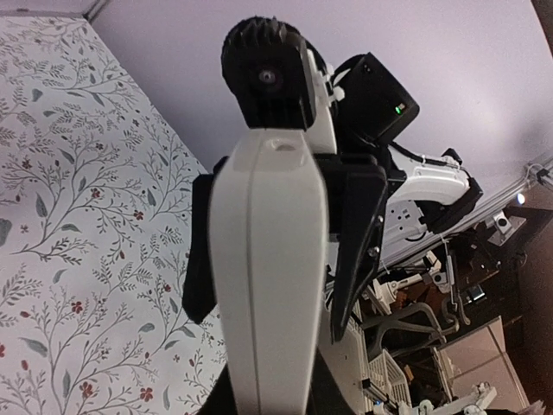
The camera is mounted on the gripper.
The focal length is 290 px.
| camera depth of the spot at pixel (510, 262) | 566 millimetres |
| range to the spot at pixel (371, 23) | 527 millimetres |
| depth reading for the spot at pixel (439, 26) | 503 millimetres |
| the spot at pixel (104, 139) minus the spot at pixel (377, 110) depth | 213 millimetres |
